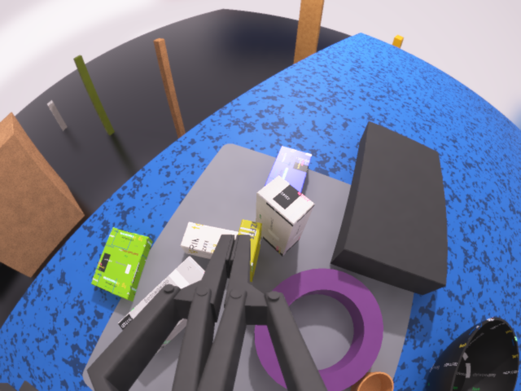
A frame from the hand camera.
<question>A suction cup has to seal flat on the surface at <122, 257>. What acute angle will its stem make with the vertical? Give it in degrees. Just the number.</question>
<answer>0</answer>
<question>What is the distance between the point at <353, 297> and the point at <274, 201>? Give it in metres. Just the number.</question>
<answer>0.113</answer>
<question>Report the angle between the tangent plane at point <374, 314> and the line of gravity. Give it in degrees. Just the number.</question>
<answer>90</answer>
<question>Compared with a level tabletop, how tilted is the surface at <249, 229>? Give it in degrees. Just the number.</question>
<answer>0</answer>
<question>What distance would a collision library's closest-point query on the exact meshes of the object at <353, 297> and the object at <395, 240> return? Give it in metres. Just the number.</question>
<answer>0.013</answer>
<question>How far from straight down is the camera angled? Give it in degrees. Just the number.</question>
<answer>34</answer>
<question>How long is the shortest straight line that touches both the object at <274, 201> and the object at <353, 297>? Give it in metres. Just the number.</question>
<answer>0.026</answer>
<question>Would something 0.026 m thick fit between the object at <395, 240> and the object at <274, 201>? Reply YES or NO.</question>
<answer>YES.</answer>
